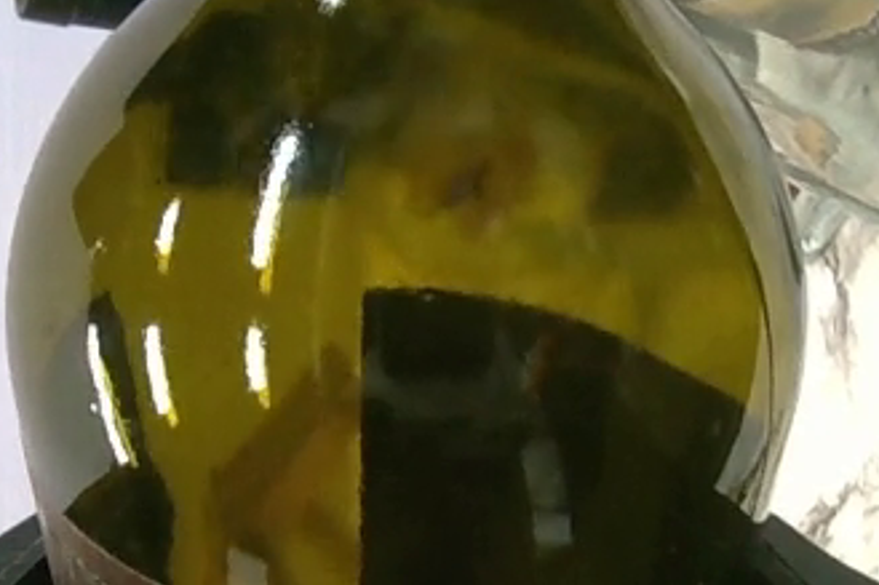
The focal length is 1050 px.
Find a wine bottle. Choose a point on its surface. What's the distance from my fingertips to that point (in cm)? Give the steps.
Where the fingertips would meet: pixel (412, 501), depth ~ 14.9 cm
Wine bottle: pixel (407, 273), depth ~ 7.1 cm
Ahead = object depth - fingertip depth = 7.1 - 14.9 = -7.8 cm
Right of the fingertips ~ 0.3 cm
Down from the fingertips ~ -2.5 cm
Total distance = sqrt(ahead**2 + right**2 + down**2) = sqrt((-7.8)**2 + 0.3**2 + (-2.5)**2) = 8.2 cm
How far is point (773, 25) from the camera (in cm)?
19.9
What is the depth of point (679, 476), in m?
0.081
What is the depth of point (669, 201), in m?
0.077
